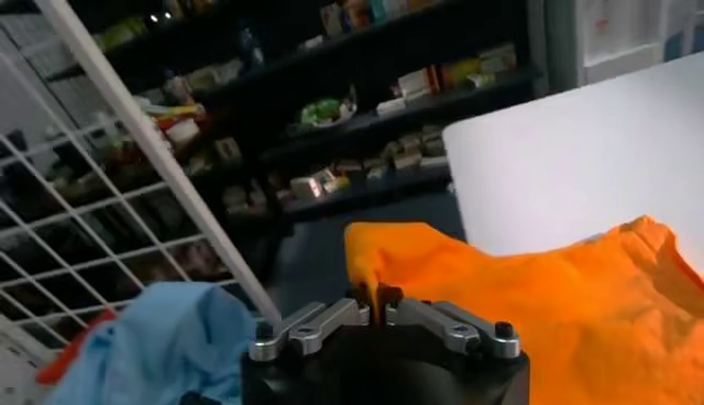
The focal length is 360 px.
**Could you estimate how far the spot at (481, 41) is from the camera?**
1.61 m

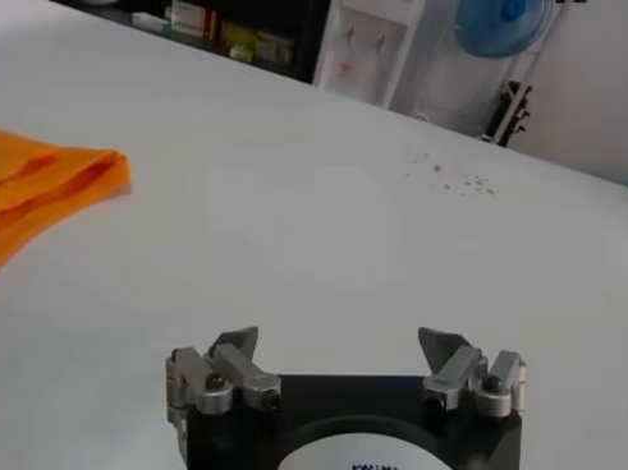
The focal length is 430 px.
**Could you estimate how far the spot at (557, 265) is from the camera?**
0.43 m

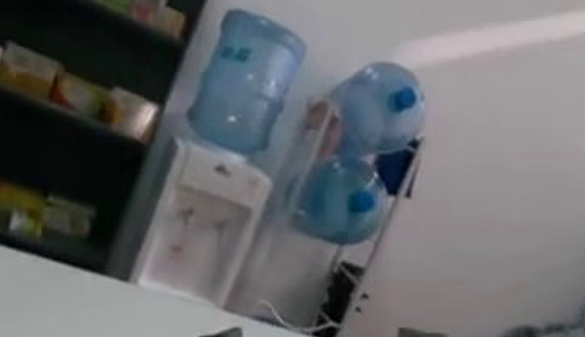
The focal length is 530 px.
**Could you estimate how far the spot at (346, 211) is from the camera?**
1.55 m

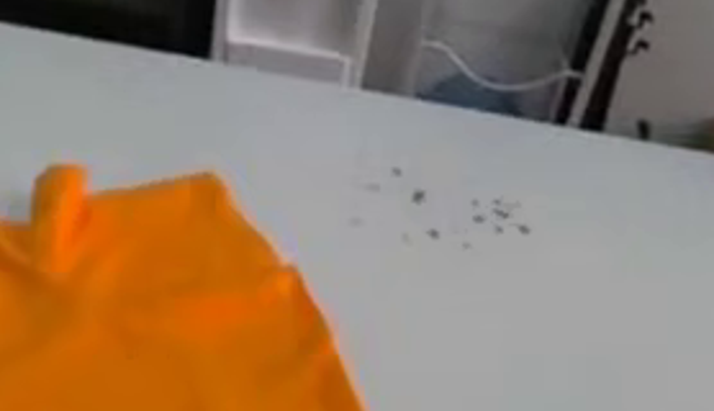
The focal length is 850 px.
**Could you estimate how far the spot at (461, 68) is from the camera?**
1.78 m

